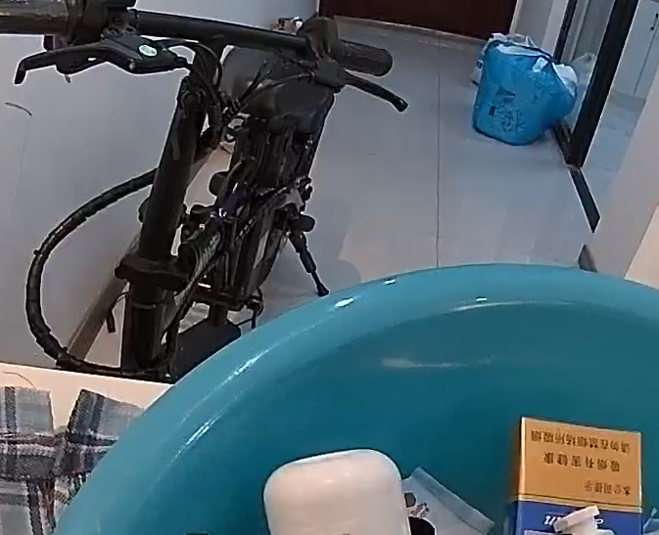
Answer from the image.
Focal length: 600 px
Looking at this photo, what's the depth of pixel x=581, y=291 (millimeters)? 226 millimeters
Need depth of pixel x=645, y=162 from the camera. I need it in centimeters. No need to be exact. 135 centimeters
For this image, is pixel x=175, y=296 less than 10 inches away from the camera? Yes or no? no
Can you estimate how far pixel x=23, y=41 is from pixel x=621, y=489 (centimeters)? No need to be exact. 103 centimeters
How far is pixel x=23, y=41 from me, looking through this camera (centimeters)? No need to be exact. 87 centimeters
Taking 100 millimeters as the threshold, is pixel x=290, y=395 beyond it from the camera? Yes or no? yes
